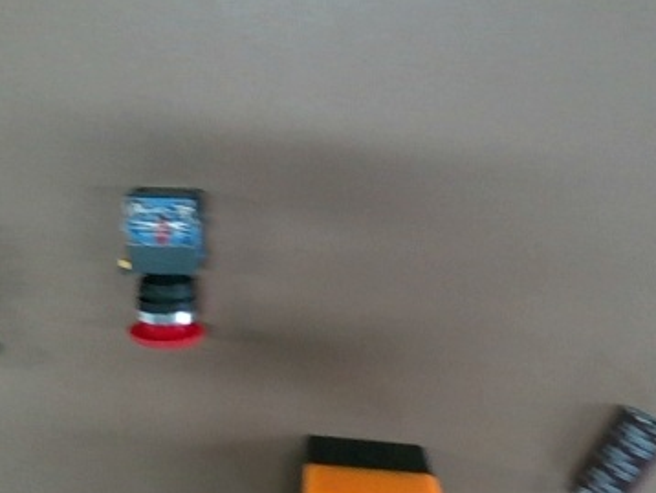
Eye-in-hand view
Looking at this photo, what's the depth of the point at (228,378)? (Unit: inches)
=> Its depth is about 15.6 inches.
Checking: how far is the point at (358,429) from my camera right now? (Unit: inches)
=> Estimated at 16.1 inches.
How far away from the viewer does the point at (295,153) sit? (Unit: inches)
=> Depth: 14.3 inches.
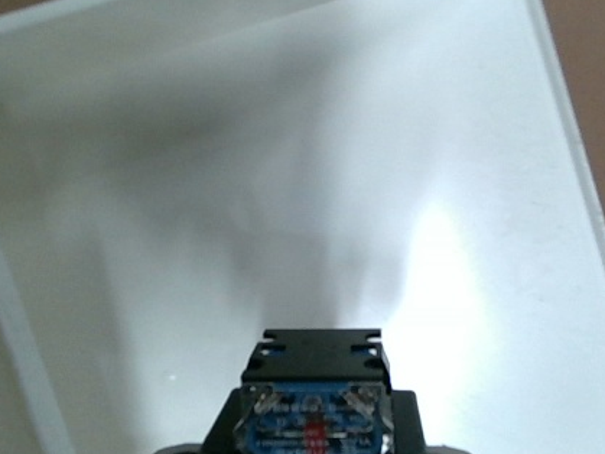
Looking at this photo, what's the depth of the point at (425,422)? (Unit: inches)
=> Its depth is about 9.1 inches.
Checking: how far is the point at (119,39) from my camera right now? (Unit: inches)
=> Estimated at 8.4 inches.
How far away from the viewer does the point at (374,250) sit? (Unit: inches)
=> Depth: 9.0 inches.
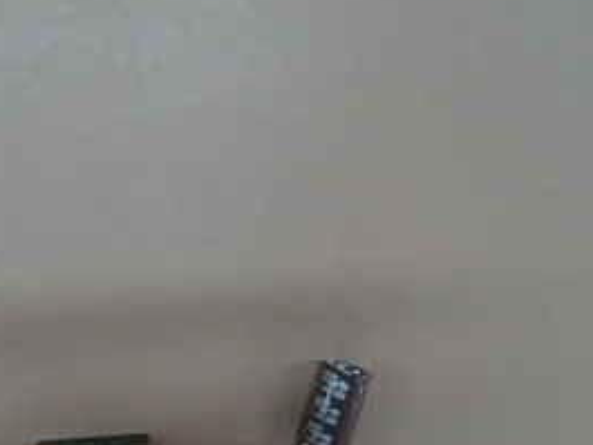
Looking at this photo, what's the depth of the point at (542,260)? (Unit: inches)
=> Its depth is about 22.1 inches.
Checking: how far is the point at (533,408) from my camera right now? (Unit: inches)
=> Estimated at 22.4 inches.
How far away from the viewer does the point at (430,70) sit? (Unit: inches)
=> Depth: 21.0 inches.
